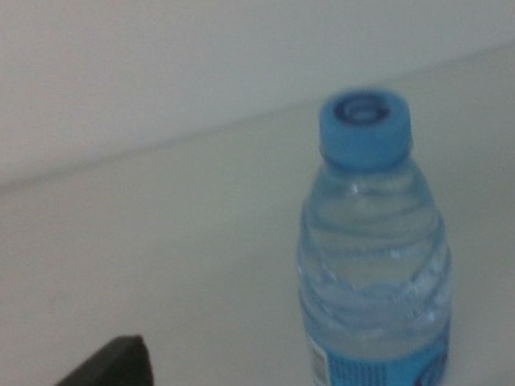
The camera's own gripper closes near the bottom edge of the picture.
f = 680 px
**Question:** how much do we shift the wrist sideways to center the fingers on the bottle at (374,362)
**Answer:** 8 mm to the right

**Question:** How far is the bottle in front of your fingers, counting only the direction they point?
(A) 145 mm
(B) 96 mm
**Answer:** A

